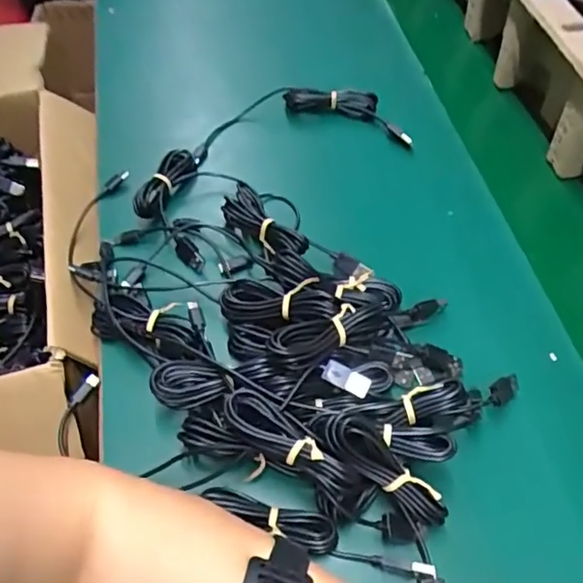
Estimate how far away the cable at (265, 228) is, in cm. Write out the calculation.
Endpoints: (235, 192), (304, 253)
Physical span: about 7.7 cm
Span in the image = sqrt((304 - 235)^2 + (253 - 192)^2) = 92 px
Focal length: about 580 px
Depth = focal length * physical span / span in the image = 580 * 7.7 / 92 = 48.5 cm
